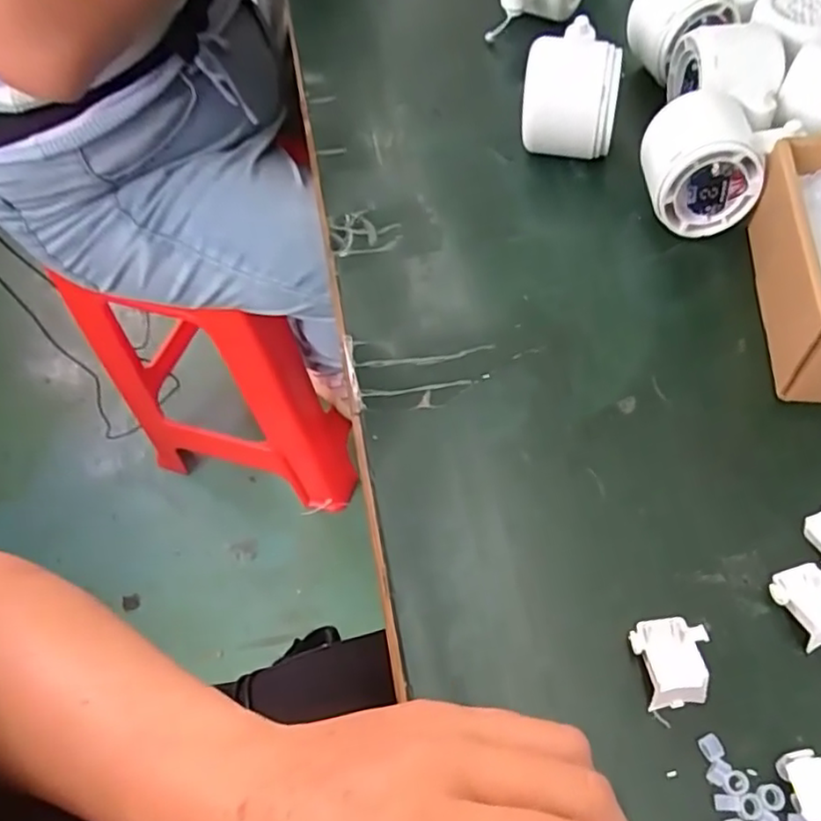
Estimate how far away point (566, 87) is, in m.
0.36
